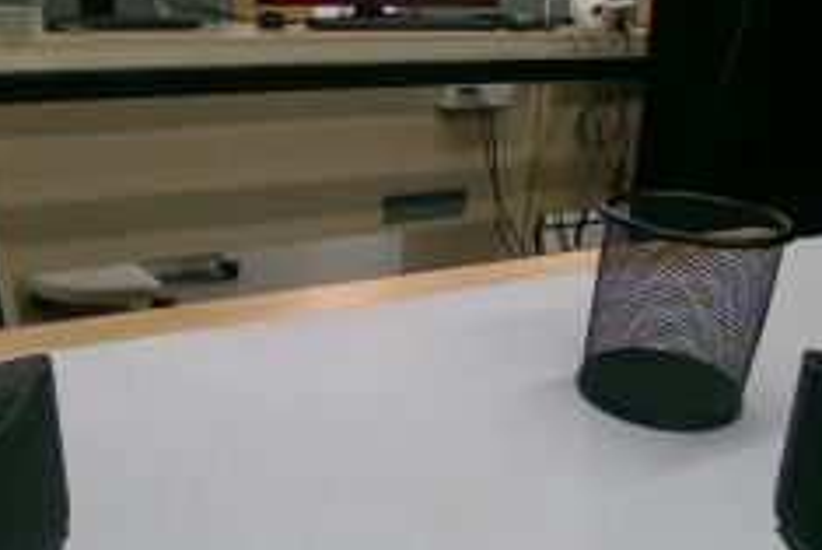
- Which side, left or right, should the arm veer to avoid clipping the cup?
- left
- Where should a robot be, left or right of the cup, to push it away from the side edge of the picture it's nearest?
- right
